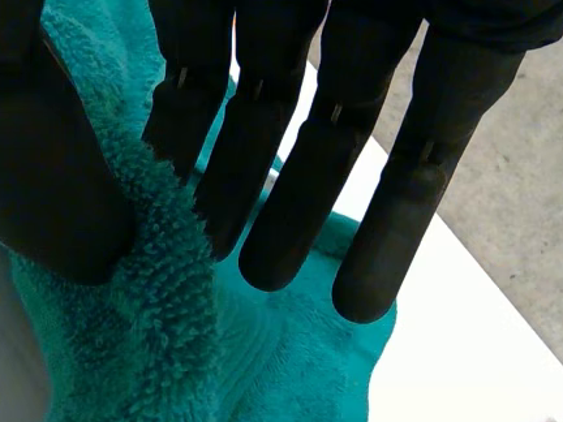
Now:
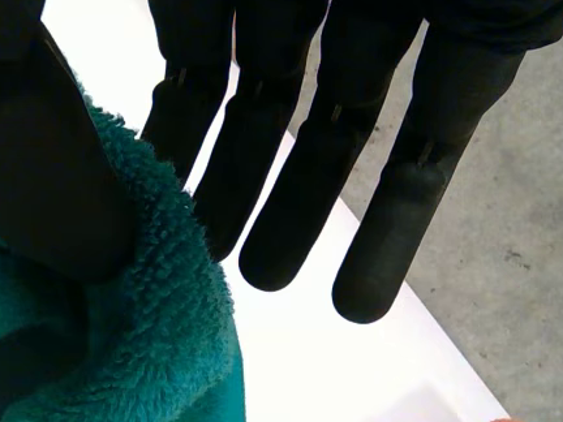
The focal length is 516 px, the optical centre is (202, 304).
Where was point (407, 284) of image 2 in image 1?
[483, 270]
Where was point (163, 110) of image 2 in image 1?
on the gripper
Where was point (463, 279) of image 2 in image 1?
[547, 263]
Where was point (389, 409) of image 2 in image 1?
[466, 388]
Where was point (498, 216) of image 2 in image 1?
out of view
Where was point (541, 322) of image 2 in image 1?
out of view
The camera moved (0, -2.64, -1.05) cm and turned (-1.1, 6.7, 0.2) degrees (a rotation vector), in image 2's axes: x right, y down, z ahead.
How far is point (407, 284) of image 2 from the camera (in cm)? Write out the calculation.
Same point in image 1: (483, 270)
Lens distortion: small
Corrected for the turn = (483, 270) rotated by (1.1, -6.7, -0.2) degrees = (409, 261)
Disparity in y = 261 − 284 = -23 px
Pixels from centre = 261 − 304 = -43 px
Depth = (focal length × move down − pixels from centre × move ahead) / disparity = (516 × (-2.64) − (-43) × (-1.05)) / (-23) = (-1362.24 − 45.15) / (-23) = -1407.39 / (-23) = 61.2 cm
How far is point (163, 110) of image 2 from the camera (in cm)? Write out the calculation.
Same point in image 1: it moves with the camera, so can't triangulate
Depth ≈ 13.0 cm
